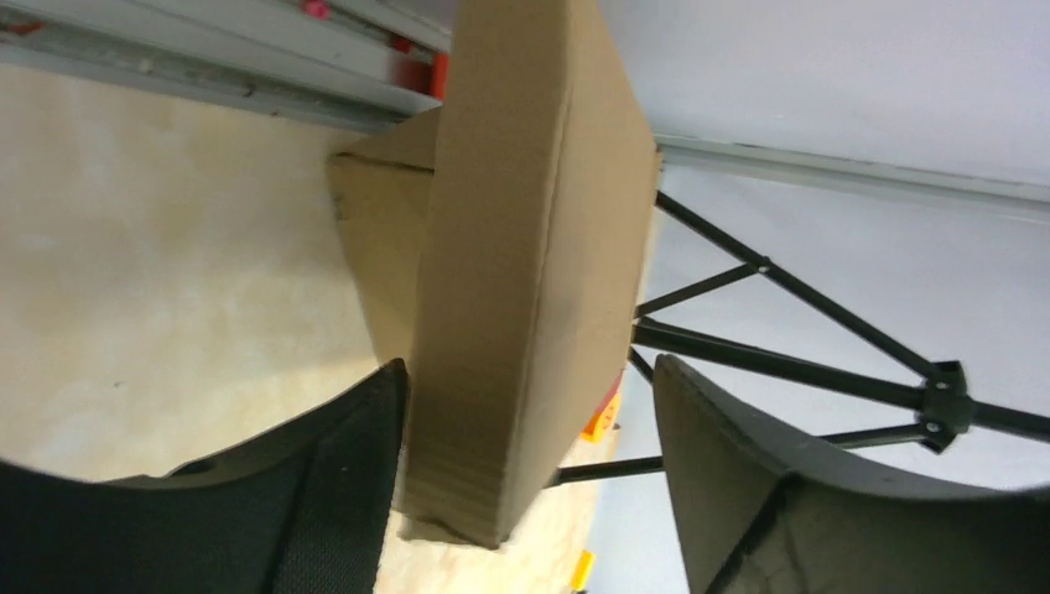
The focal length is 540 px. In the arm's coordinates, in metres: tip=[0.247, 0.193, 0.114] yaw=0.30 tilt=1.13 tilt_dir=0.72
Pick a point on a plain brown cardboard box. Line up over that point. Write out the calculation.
Plain brown cardboard box: at (504, 203)
Spot straight below the gripper: (533, 366)
Offset right in the image ≈ -0.011 m
Offset up in the image ≈ 0.050 m
Image right, in the arm's axes = (cos(yaw), sin(yaw)) = (cos(0.30), sin(0.30)) = (0.955, 0.296)
Image up, in the arm's axes = (-sin(yaw), cos(yaw)) = (-0.296, 0.955)
Move = offset right × image right + offset up × image up = -0.011 × (0.955, 0.296) + 0.050 × (-0.296, 0.955) = (-0.025, 0.044) m
Target = tip + move = (0.247, 0.193) + (-0.025, 0.044) = (0.222, 0.237) m
Length of the move = √((-0.025)² + 0.044²) = 0.051 m
Already lined up (within 0.02 m)? 0.051 ≥ 0.02, so no
